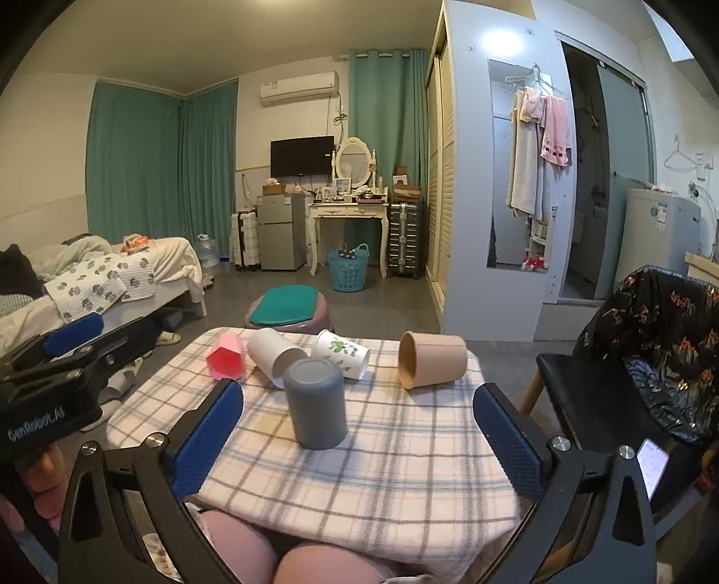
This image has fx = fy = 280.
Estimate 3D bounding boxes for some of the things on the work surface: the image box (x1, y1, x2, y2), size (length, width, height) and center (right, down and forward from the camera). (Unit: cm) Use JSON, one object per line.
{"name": "gray cup", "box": [283, 357, 347, 450], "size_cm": [6.4, 5.1, 10.2], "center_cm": [-5.0, 13.8, 30.6]}

